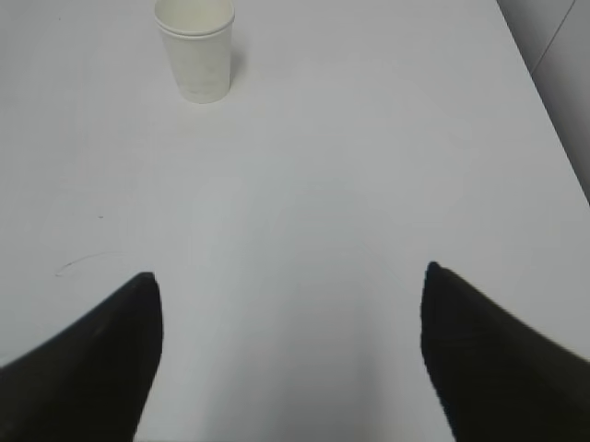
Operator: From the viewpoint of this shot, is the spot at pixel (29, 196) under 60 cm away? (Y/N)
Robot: Y.
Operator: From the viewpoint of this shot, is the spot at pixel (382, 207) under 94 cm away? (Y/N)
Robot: Y.
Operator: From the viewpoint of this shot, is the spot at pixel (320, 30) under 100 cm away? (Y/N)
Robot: Y.
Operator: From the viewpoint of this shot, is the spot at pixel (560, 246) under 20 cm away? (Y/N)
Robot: N.
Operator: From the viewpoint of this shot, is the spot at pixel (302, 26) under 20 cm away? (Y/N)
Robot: N.
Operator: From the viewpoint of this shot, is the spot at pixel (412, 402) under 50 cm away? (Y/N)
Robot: Y.
